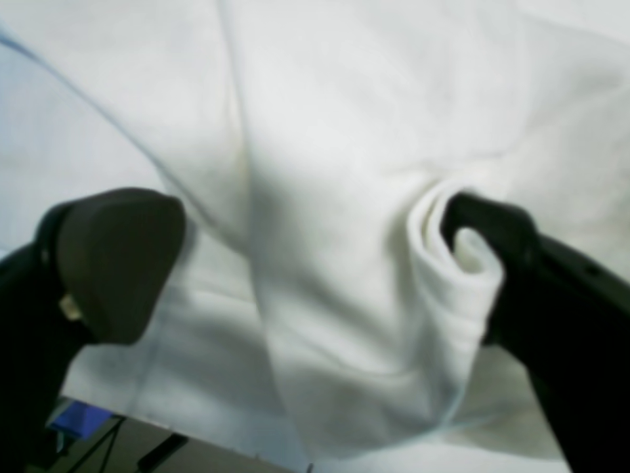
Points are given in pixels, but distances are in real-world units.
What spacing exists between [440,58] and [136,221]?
0.115 meters

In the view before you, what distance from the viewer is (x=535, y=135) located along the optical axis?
0.130 metres

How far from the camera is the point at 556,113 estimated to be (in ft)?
0.419

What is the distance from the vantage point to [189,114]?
0.139 meters

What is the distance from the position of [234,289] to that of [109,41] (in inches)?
4.52

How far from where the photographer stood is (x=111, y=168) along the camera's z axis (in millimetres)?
154

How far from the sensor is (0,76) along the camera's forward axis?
152 mm

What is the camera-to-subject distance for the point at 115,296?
96 millimetres

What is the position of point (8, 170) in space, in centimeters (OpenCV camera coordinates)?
(-14.2, -3.1, 15.9)

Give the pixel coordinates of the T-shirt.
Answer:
(336,132)

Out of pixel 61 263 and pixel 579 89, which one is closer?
pixel 61 263

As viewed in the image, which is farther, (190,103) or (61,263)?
(190,103)

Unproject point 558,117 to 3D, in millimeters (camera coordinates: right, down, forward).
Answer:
(84, -41, 128)

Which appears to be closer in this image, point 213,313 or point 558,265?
point 558,265

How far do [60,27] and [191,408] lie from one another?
0.173 m

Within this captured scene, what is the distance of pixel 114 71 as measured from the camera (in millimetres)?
142

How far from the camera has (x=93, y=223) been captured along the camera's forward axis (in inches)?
3.48

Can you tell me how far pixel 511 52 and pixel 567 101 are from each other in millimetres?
26
